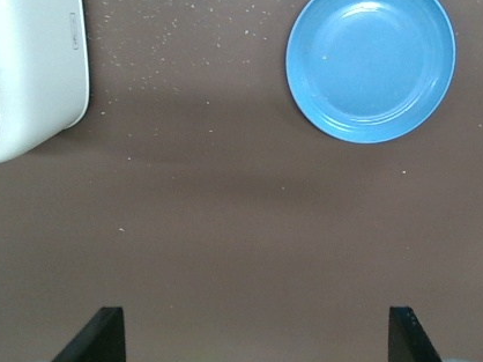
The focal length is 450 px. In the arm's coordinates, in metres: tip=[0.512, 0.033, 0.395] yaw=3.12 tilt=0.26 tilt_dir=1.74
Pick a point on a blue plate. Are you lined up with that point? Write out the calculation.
Blue plate: pixel (371, 43)
Where the gripper would land: (260, 86)
Gap right in the picture ≈ 0.132 m
Gap up in the picture ≈ 0.049 m
Picture right, in the arm's axes = (cos(yaw), sin(yaw)) = (cos(3.12), sin(3.12)) = (-1.000, 0.022)
Picture up, in the arm's axes = (-sin(yaw), cos(yaw)) = (-0.022, -1.000)
Move = gap right × picture right + gap up × picture up = 0.132 × (-1.000, 0.022) + 0.049 × (-0.022, -1.000) = (-0.133, -0.046) m
Goal = tip + move = (0.512, 0.033) + (-0.133, -0.046) = (0.379, -0.013) m
Length of the move = √((-0.133)² + (-0.046)²) = 0.141 m
Lined up (within 0.02 m)? 0.141 ≥ 0.02, so no
